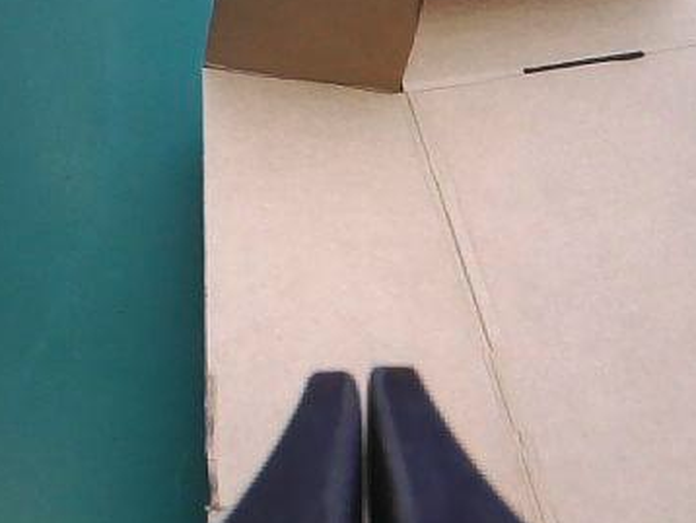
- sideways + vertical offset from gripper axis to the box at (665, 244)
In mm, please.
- 121 mm to the right / 80 mm down
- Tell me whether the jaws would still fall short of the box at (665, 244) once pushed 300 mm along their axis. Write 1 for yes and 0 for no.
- 0
